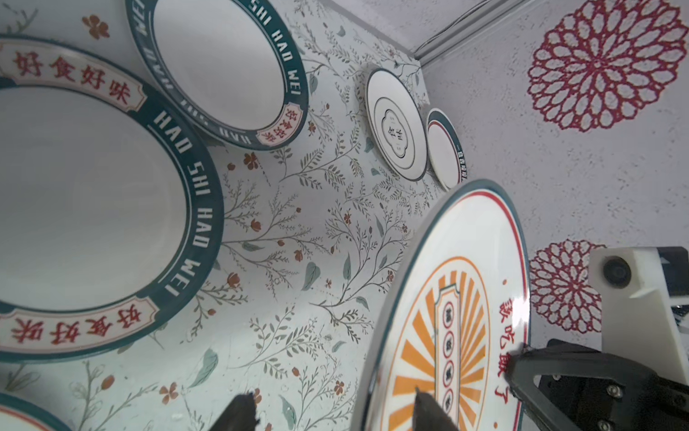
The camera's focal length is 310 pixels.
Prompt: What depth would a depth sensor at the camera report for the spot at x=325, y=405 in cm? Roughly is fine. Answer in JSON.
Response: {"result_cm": 30}

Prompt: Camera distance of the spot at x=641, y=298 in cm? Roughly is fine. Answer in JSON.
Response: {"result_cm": 21}

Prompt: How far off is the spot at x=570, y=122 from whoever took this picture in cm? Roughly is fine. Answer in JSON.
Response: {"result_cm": 60}

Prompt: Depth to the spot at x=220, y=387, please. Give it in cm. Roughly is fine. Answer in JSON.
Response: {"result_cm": 23}

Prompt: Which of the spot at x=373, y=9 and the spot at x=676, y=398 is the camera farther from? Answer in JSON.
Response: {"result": "spot at x=373, y=9"}

